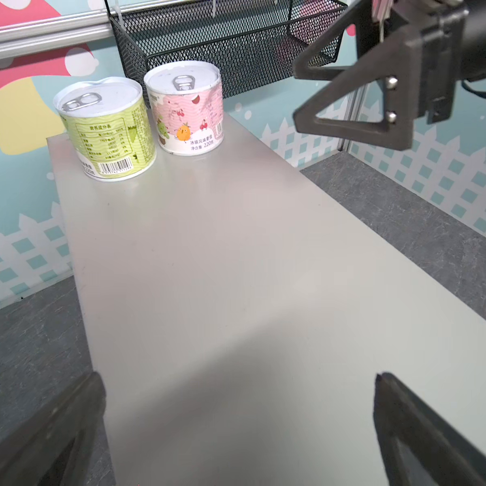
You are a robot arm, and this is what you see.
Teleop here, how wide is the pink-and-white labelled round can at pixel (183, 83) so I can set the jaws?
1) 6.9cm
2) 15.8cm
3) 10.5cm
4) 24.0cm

1

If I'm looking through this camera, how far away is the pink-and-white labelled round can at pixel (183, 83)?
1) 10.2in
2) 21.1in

1

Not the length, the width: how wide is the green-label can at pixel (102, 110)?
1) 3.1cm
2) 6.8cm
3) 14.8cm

2

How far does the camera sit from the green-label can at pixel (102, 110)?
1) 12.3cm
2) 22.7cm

2

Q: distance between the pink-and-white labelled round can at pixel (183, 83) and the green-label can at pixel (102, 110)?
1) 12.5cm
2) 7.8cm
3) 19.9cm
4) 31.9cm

2

